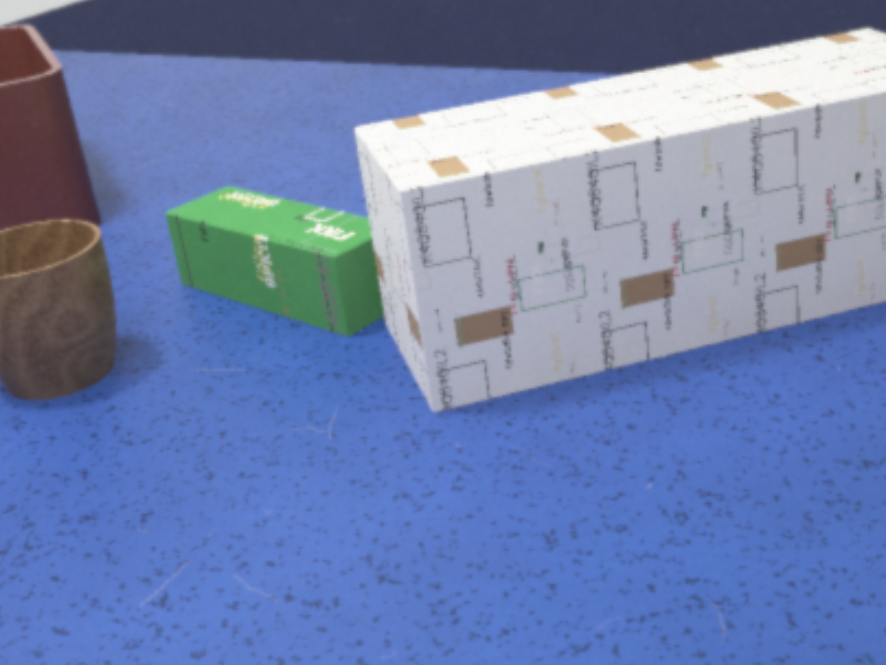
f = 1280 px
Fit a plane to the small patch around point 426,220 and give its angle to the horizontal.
90°
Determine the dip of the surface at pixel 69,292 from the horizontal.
88°
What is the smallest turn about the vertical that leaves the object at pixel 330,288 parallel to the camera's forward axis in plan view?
44°
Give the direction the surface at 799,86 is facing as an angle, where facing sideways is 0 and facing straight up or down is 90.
90°
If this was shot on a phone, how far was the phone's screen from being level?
64°
